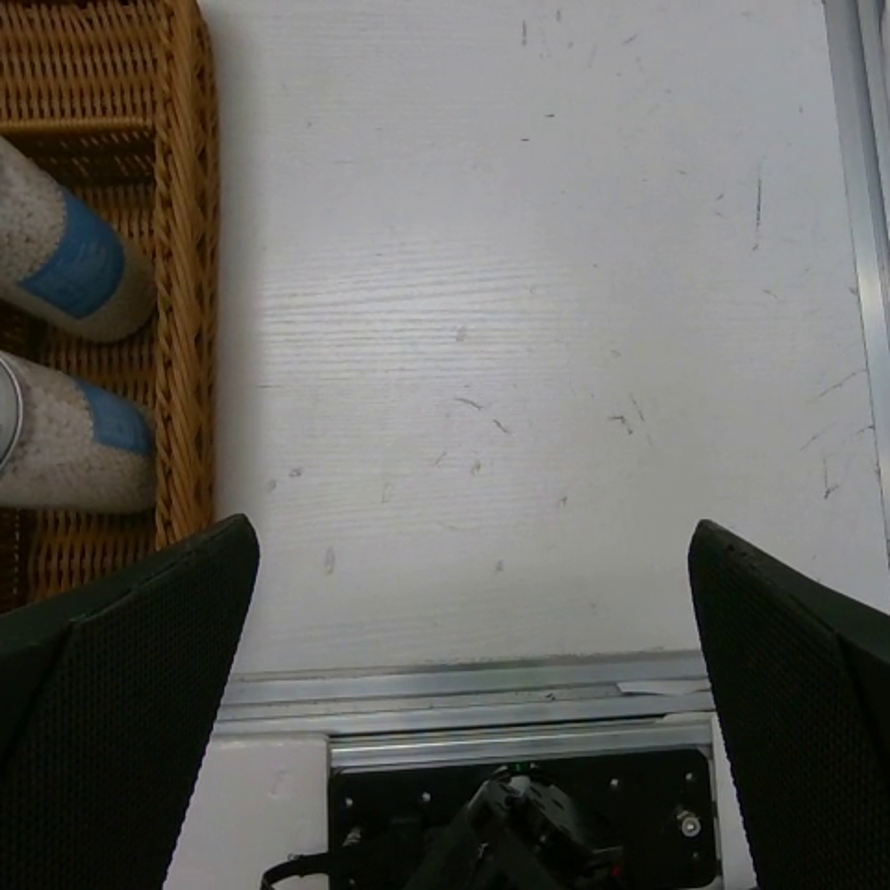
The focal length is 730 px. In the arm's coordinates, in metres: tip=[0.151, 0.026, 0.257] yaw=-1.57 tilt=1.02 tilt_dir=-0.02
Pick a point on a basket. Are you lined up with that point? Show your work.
Basket: at (99, 88)
Where the gripper would land if lowered straight down: (478, 545)
Offset right in the image ≈ -0.221 m
Offset up in the image ≈ 0.258 m
Image right, in the arm's axes = (cos(yaw), sin(yaw)) = (cos(-1.57), sin(-1.57)) = (0.001, -1.000)
Image up, in the arm's axes = (-sin(yaw), cos(yaw)) = (1.000, 0.001)
Move = offset right * image right + offset up * image up = -0.221 * (0.001, -1.000) + 0.258 * (1.000, 0.001) = (0.258, 0.221) m
Goal = tip + move = (0.151, 0.026) + (0.258, 0.221) = (0.409, 0.247) m
Distance to move = sqrt(0.258^2 + 0.221^2) = 0.340 m
Lined up (within 0.02 m)? 0.340 >= 0.02, so no
